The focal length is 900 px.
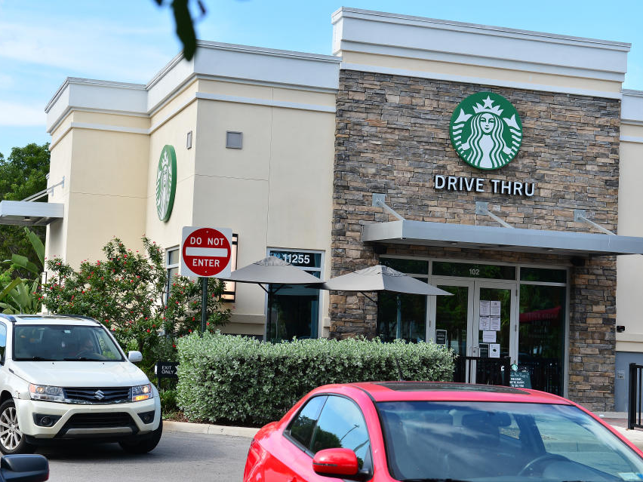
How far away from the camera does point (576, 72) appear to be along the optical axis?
1963 cm

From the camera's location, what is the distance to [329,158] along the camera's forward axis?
18626 millimetres

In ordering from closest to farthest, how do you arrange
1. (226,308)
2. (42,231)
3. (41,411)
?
(41,411) → (226,308) → (42,231)

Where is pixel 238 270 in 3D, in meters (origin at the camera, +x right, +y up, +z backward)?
(-1.50, -0.53, -16.38)

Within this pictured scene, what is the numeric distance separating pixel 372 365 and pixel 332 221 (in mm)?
4708

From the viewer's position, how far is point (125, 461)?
1072cm

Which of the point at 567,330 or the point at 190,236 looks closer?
the point at 190,236

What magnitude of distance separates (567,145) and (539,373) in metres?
4.94

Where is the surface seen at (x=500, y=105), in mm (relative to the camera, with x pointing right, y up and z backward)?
(3808, 2870, -19226)

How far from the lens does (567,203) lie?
765 inches

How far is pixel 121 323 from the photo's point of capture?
1799cm

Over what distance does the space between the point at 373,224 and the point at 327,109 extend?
2.59 meters

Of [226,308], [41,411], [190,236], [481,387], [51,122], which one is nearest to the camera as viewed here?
[481,387]

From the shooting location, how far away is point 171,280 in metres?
19.7

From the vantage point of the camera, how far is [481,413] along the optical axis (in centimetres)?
526

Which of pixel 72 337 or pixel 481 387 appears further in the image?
pixel 72 337

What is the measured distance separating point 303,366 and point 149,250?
6.05 meters

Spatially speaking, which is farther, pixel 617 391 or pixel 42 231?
pixel 42 231

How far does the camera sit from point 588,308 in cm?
1935

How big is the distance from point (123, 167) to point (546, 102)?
33.4 feet

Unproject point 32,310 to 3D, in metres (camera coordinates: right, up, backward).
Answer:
(-8.34, -2.01, -26.06)

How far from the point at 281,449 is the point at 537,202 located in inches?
567

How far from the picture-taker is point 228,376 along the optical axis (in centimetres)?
1384
